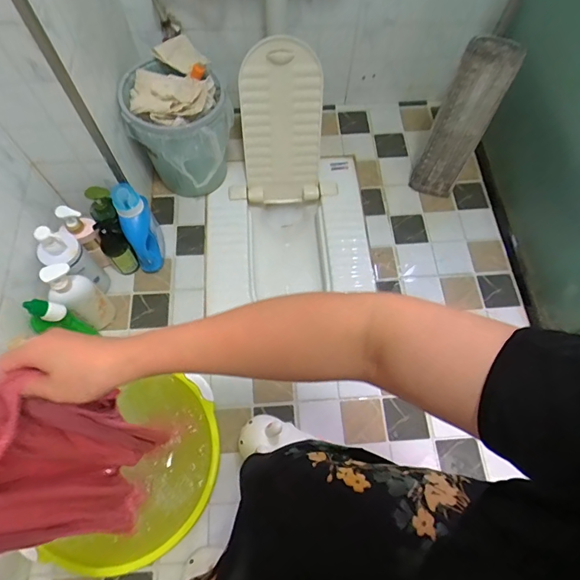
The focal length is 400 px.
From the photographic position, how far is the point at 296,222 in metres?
1.269

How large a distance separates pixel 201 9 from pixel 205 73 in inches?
9.38

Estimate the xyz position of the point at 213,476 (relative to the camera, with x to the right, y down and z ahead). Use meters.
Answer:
(-0.141, 0.344, 0.743)

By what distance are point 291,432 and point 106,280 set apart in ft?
1.915

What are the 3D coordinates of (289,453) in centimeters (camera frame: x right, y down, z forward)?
(-0.1, 20.4, 50.2)

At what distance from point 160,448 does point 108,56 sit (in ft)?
2.821

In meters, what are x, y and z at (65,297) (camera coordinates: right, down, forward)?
(-0.466, 0.015, 0.836)

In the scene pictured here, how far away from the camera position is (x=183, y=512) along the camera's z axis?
0.718 metres

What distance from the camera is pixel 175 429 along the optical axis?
77.9 centimetres

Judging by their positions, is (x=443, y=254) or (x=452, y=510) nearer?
(x=452, y=510)

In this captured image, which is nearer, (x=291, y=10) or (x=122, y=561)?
(x=122, y=561)

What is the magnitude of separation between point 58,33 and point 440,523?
916mm

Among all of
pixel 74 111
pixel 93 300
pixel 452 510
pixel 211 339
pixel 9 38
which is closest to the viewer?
pixel 211 339

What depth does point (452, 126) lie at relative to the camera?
1075 millimetres

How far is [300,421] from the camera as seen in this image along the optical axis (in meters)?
0.910

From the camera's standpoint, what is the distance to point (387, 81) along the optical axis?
1.330 metres

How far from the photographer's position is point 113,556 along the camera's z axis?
2.223ft

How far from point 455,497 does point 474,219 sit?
2.848 ft

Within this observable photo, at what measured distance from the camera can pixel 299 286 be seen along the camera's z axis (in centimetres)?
115.4

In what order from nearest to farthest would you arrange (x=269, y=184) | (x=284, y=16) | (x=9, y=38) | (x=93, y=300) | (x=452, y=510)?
(x=452, y=510)
(x=9, y=38)
(x=93, y=300)
(x=284, y=16)
(x=269, y=184)

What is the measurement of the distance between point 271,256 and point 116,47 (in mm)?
642

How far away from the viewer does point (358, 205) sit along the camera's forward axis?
118.5 centimetres

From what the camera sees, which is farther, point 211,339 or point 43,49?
point 43,49
